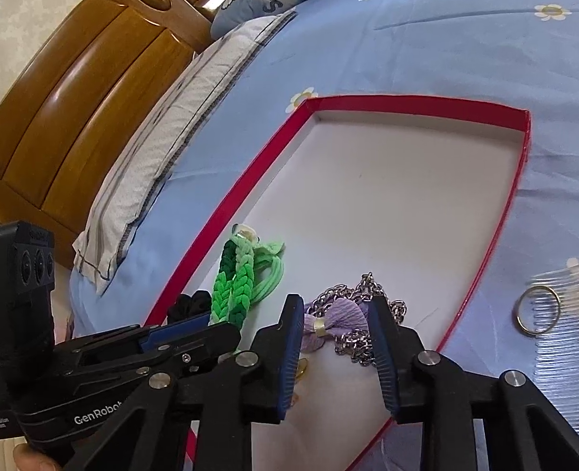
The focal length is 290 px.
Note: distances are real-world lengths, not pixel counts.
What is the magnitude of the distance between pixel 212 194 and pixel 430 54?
0.942 ft

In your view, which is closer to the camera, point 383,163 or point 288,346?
point 288,346

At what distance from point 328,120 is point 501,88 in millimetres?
165

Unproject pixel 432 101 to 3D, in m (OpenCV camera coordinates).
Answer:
(0.097, -0.094, 0.171)

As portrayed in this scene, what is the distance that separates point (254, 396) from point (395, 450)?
90 mm

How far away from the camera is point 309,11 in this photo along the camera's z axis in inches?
21.03

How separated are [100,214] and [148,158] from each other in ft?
0.472

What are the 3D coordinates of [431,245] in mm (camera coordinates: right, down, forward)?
(79, 6, 149)

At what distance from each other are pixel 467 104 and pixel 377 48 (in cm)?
19.2

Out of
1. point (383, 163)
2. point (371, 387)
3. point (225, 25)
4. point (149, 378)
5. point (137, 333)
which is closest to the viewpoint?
point (149, 378)

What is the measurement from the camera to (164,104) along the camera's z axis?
26.54 inches

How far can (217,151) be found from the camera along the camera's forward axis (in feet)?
1.316

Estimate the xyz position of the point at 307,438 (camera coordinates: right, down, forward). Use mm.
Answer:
(6, 113, 136)

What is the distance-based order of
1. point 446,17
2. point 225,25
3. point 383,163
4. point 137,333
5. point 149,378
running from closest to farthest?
1. point 149,378
2. point 137,333
3. point 383,163
4. point 446,17
5. point 225,25

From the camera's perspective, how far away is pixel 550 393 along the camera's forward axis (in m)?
0.074

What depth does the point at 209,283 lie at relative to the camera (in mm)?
256

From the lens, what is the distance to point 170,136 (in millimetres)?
509

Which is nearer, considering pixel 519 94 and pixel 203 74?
pixel 519 94

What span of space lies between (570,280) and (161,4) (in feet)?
3.945

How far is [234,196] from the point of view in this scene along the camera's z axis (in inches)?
10.27

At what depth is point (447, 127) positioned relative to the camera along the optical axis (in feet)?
0.578

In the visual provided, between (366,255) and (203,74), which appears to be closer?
(366,255)

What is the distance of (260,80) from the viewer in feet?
1.478
